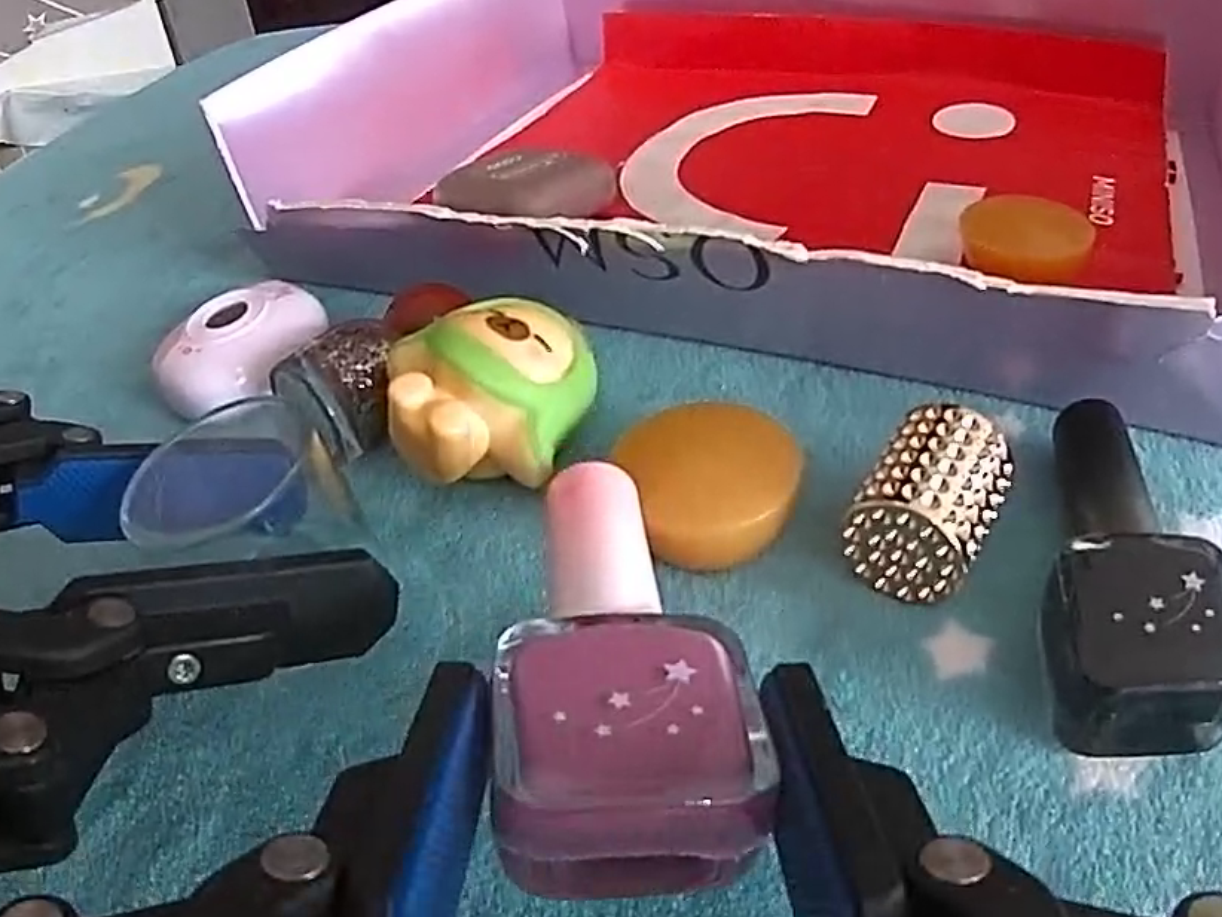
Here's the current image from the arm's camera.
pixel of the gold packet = Gold packet not visible
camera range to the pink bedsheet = Not in frame
